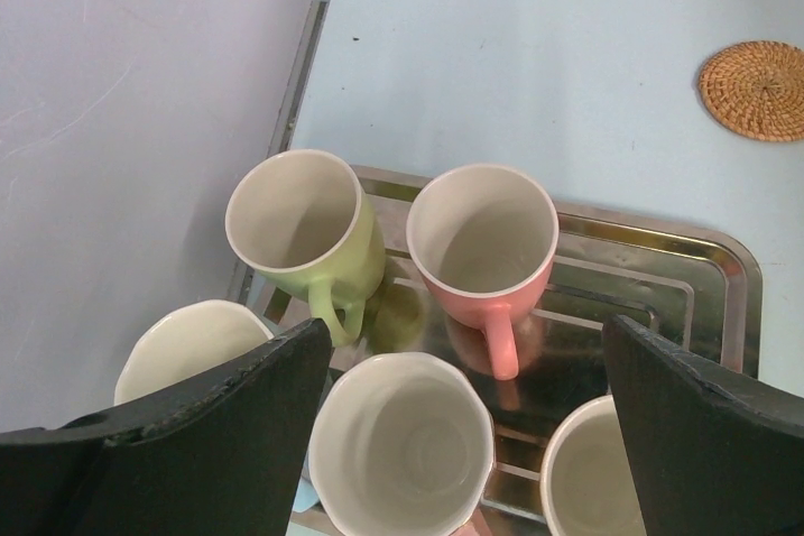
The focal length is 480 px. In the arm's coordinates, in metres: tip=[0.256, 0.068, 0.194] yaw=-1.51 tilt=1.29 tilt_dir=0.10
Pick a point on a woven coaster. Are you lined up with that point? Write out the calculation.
Woven coaster: at (767, 86)
Spot straight below the gripper: (498, 412)
Gap right in the image ≈ 0.231 m
Gap up in the image ≈ 0.258 m
Image right, in the arm's axes = (cos(yaw), sin(yaw)) = (cos(-1.51), sin(-1.51)) = (0.061, -0.998)
Image up, in the arm's axes = (-sin(yaw), cos(yaw)) = (0.998, 0.061)
Move = gap right × image right + gap up × image up = 0.231 × (0.061, -0.998) + 0.258 × (0.998, 0.061) = (0.272, -0.215) m
New position = tip + move = (0.256, 0.068) + (0.272, -0.215) = (0.528, -0.147) m
Distance to move = √(0.272² + (-0.215)²) = 0.347 m
Lined up (within 0.02 m)? 0.347 ≥ 0.02, so no
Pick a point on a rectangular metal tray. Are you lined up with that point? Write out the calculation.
Rectangular metal tray: at (668, 273)
Spot straight below the gripper: (498, 412)
Gap right in the image ≈ 0.124 m
Gap up in the image ≈ 0.095 m
Image right, in the arm's axes = (cos(yaw), sin(yaw)) = (cos(-1.51), sin(-1.51)) = (0.061, -0.998)
Image up, in the arm's axes = (-sin(yaw), cos(yaw)) = (0.998, 0.061)
Move = gap right × image right + gap up × image up = 0.124 × (0.061, -0.998) + 0.095 × (0.998, 0.061) = (0.102, -0.118) m
New position = tip + move = (0.256, 0.068) + (0.102, -0.118) = (0.358, -0.050) m
Distance to move = √(0.102² + (-0.118)²) = 0.156 m
Lined up (within 0.02 m)? 0.156 ≥ 0.02, so no
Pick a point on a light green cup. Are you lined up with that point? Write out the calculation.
Light green cup: at (305, 236)
Spot straight below the gripper: (498, 412)
Gap right in the image ≈ -0.129 m
Gap up in the image ≈ 0.114 m
Image right, in the arm's axes = (cos(yaw), sin(yaw)) = (cos(-1.51), sin(-1.51)) = (0.061, -0.998)
Image up, in the arm's axes = (-sin(yaw), cos(yaw)) = (0.998, 0.061)
Move = gap right × image right + gap up × image up = -0.129 × (0.061, -0.998) + 0.114 × (0.998, 0.061) = (0.106, 0.136) m
New position = tip + move = (0.256, 0.068) + (0.106, 0.136) = (0.362, 0.204) m
Distance to move = √(0.106² + 0.136²) = 0.172 m
Lined up (within 0.02 m)? 0.172 ≥ 0.02, so no
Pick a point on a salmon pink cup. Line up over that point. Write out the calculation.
Salmon pink cup: at (483, 215)
Spot straight below the gripper: (498, 412)
Gap right in the image ≈ -0.003 m
Gap up in the image ≈ 0.111 m
Image right, in the arm's axes = (cos(yaw), sin(yaw)) = (cos(-1.51), sin(-1.51)) = (0.061, -0.998)
Image up, in the arm's axes = (-sin(yaw), cos(yaw)) = (0.998, 0.061)
Move = gap right × image right + gap up × image up = -0.003 × (0.061, -0.998) + 0.111 × (0.998, 0.061) = (0.111, 0.010) m
New position = tip + move = (0.256, 0.068) + (0.111, 0.010) = (0.367, 0.078) m
Distance to move = √(0.111² + 0.010²) = 0.111 m
Lined up before moving (within 0.02 m)? 0.111 ≥ 0.02, so no
